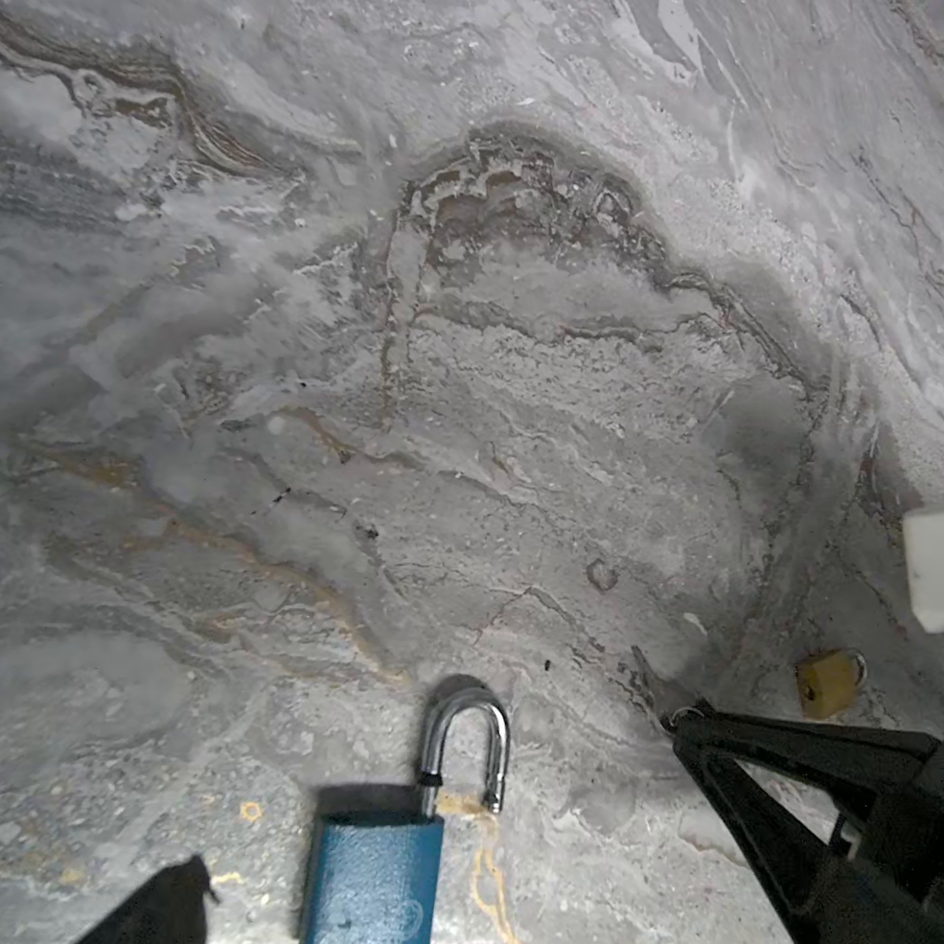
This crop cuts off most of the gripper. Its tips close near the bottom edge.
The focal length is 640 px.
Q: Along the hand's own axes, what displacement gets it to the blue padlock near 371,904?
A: The gripper should go 3.9 cm to the left, 7.8 cm down and 5.7 cm forward.
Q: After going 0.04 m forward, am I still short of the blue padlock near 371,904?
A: yes
